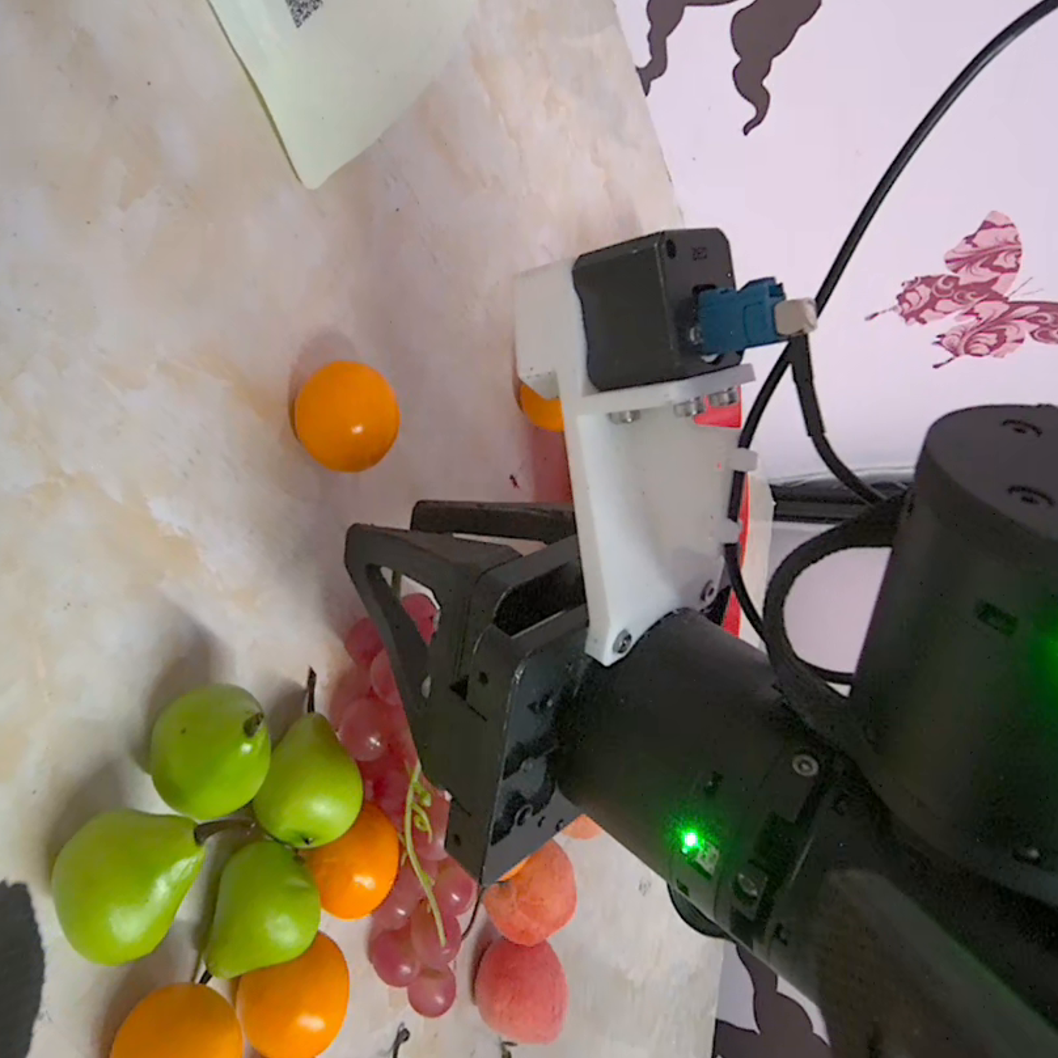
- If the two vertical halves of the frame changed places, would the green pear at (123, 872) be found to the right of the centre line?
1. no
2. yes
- 2
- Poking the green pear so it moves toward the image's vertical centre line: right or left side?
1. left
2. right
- 1
